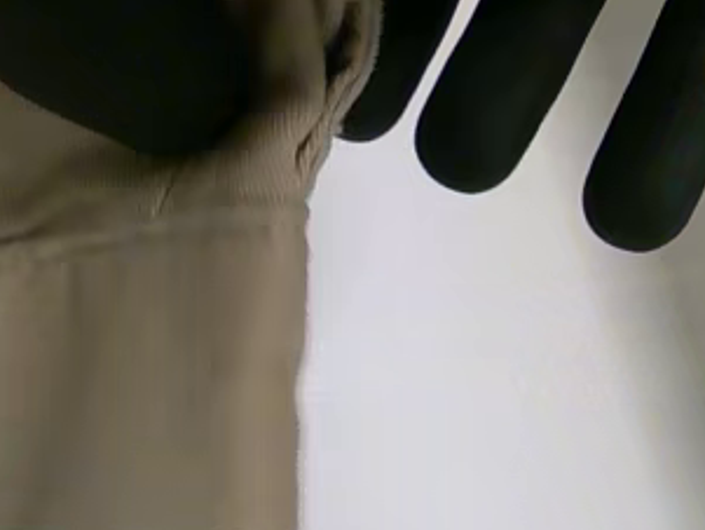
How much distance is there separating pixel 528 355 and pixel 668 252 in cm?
14.1

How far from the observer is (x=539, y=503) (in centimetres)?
53.0

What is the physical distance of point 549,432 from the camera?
0.56 m

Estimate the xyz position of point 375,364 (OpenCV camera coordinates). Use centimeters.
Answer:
(1.1, 4.6, 43.4)

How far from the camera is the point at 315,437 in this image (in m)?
0.39

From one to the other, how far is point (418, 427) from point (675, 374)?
270mm

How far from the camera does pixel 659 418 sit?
2.139ft

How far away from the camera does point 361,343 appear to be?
0.43 meters

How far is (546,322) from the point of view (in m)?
0.60

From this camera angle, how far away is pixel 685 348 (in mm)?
633

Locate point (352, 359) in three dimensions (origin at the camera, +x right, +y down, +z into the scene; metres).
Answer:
(0.000, 0.043, 0.421)

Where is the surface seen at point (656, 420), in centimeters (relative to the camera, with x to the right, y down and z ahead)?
(21.4, 10.9, 65.3)

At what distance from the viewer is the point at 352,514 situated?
1.290ft

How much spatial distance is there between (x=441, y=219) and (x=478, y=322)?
0.204ft

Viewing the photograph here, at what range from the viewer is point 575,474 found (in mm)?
577
